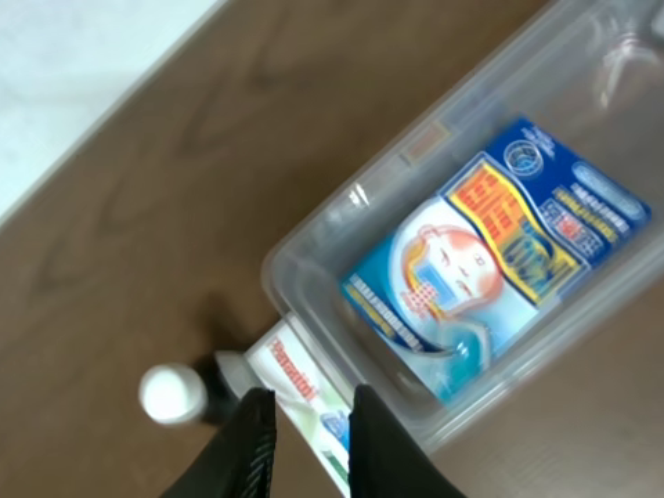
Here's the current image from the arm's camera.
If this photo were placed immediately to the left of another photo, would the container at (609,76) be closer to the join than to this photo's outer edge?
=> Yes.
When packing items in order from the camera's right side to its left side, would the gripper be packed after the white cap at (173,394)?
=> No.
